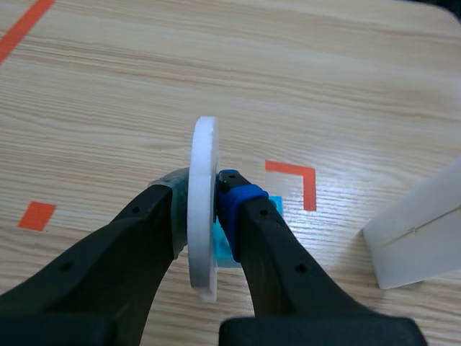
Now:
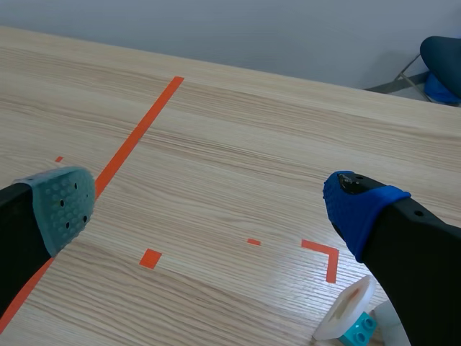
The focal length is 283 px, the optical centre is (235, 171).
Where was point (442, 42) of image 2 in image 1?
out of view
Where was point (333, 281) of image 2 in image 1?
[313, 208]
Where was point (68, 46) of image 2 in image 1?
out of view
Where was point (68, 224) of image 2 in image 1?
on the gripper
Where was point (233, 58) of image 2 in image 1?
out of view
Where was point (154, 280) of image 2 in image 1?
[48, 246]
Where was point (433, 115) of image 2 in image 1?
[398, 12]
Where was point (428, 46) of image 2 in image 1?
out of view
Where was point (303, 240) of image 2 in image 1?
[267, 161]
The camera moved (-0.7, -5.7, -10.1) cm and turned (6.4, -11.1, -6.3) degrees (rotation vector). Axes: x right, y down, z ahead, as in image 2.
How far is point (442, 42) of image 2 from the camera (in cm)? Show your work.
Match in image 1: out of view, so can't triangulate
Estimated depth: about 104.3 cm
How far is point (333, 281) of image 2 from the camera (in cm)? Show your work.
Match in image 1: (313, 208)
Lens distortion: small
Without the rotation = (313, 208) rotated by (-6.4, 11.1, 6.3) degrees = (372, 257)
Shift in x = 372 - 333 = 39 px
Pixels from centre = 372 - 235 = 137 px
Depth = (focal length * move right - pixels from centre * move ahead) / shift = (283 * (-0.7) - 137 * (-10.1)) / 39 = (-198.1 - (-1383.7)) / 39 = 1185.6 / 39 = 30.4 cm
